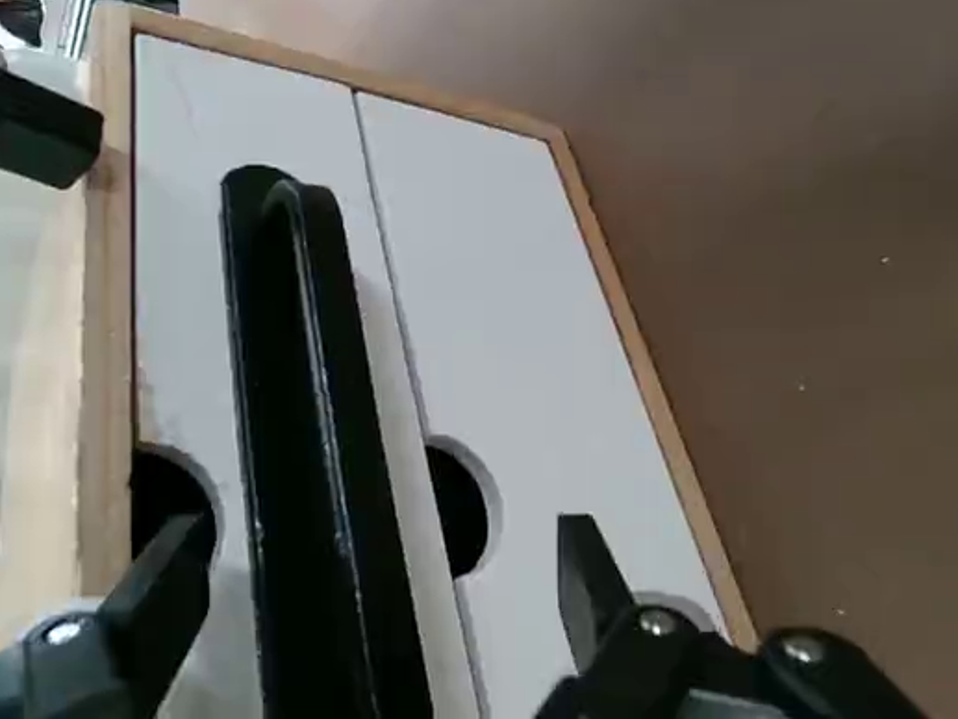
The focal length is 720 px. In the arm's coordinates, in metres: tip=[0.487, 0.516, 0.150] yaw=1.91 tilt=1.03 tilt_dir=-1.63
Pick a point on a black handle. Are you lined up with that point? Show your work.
Black handle: at (293, 384)
Spot straight below the gripper: (385, 528)
Gap right in the image ≈ -0.032 m
Gap up in the image ≈ 0.033 m
Image right, in the arm's axes = (cos(yaw), sin(yaw)) = (cos(1.91), sin(1.91)) = (-0.333, 0.943)
Image up, in the arm's axes = (-sin(yaw), cos(yaw)) = (-0.943, -0.333)
Move = gap right × image right + gap up × image up = -0.032 × (-0.333, 0.943) + 0.033 × (-0.943, -0.333) = (-0.020, -0.041) m
Target = tip + move = (0.487, 0.516) + (-0.020, -0.041) = (0.467, 0.475) m
Distance to move = √((-0.020)² + (-0.041)²) = 0.046 m
Lined up (within 0.02 m)? 0.046 ≥ 0.02, so no
